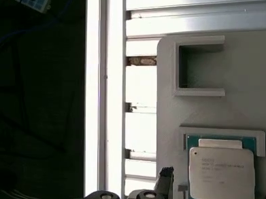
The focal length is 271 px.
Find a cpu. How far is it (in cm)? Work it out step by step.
Position in the image: (221, 174)
Edges: (188, 169), (255, 173)
Size in the image = √((255 − 188)² + (173 − 169)²) = 67 px
Physical size ≈ 4.4 cm
Distance = focal length × physical size / size in the image = 271 × 4.4 / 67 = 17.8 cm
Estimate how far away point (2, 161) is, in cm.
116.9
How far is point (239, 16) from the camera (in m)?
0.189
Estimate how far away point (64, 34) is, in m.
1.089
